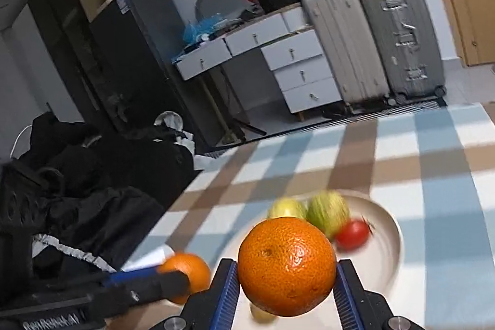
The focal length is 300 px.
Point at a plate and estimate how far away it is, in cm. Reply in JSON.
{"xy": [377, 260], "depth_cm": 26.6}
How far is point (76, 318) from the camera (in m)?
0.117
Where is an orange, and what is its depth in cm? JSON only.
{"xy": [286, 260], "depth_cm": 11.1}
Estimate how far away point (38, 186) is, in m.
0.182
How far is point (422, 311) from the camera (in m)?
0.209
